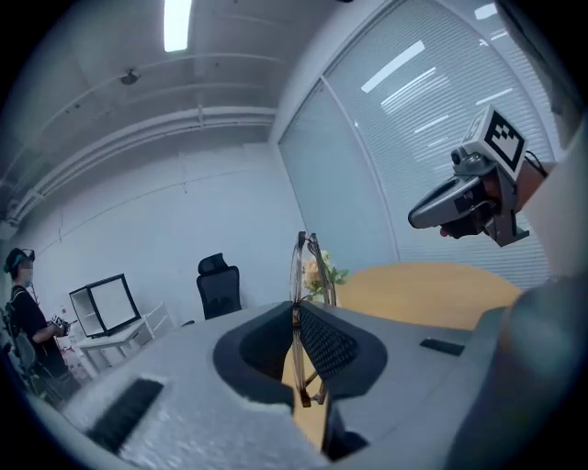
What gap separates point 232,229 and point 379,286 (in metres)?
1.65

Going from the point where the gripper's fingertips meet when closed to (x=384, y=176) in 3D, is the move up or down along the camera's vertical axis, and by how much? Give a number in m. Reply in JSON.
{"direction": "up", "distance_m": 0.453}

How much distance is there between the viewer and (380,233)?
3.177 ft

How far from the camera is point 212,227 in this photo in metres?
1.58

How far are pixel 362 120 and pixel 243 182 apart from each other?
5.131 ft

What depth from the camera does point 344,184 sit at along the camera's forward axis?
1.13 meters

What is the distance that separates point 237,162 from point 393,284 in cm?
217.9

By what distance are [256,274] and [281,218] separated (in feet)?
2.70

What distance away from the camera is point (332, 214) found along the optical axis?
1.36m

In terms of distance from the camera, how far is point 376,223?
982 millimetres

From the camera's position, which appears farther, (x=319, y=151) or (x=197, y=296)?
(x=197, y=296)

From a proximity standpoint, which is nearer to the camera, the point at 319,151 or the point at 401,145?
the point at 401,145

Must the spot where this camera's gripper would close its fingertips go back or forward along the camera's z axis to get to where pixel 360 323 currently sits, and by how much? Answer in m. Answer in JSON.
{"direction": "back", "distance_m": 0.044}

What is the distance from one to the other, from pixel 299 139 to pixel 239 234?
4.449 ft

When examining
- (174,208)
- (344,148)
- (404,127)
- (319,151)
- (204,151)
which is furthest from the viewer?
(204,151)

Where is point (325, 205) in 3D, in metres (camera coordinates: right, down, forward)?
(0.334, -0.302, 1.401)

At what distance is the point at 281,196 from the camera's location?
1.97m

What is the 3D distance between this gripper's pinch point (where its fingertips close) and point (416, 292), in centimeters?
63.4

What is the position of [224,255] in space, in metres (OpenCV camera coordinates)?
(-0.853, 0.268, 1.603)

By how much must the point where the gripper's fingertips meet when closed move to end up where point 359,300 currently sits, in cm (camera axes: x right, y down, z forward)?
(29.6, 25.4, 45.6)

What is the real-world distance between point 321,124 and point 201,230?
1.75m

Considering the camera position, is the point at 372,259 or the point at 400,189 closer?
the point at 400,189

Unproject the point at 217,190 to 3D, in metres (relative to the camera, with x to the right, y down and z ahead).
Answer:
(-0.994, -0.572, 1.632)

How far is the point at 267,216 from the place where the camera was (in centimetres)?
186.6

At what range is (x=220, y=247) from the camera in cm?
159.5

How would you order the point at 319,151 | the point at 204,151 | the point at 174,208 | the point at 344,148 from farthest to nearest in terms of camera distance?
1. the point at 204,151
2. the point at 174,208
3. the point at 319,151
4. the point at 344,148

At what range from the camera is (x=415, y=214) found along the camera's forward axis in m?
0.14
